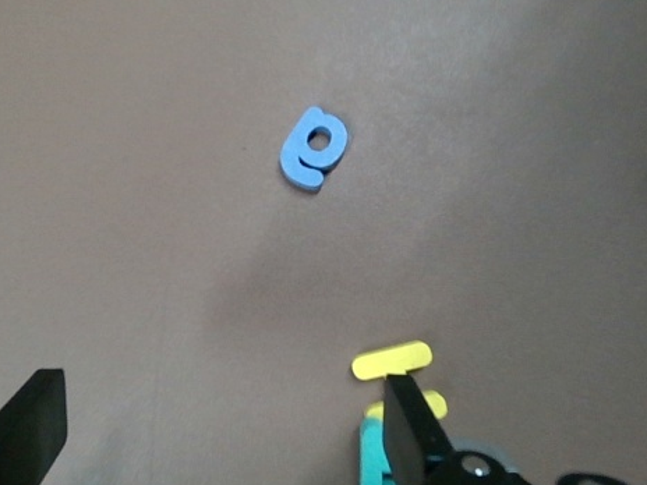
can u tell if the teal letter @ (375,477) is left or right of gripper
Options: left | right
right
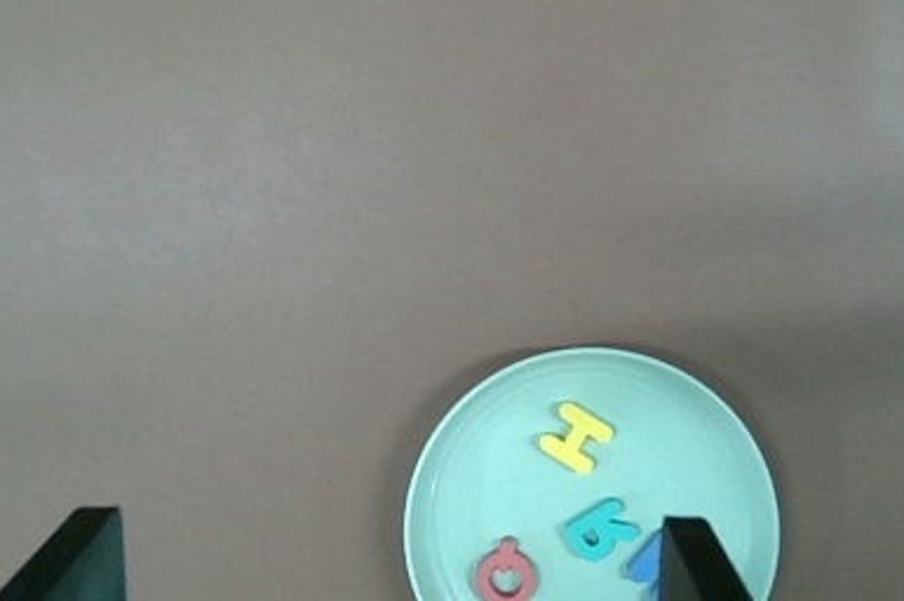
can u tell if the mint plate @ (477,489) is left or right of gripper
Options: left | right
right
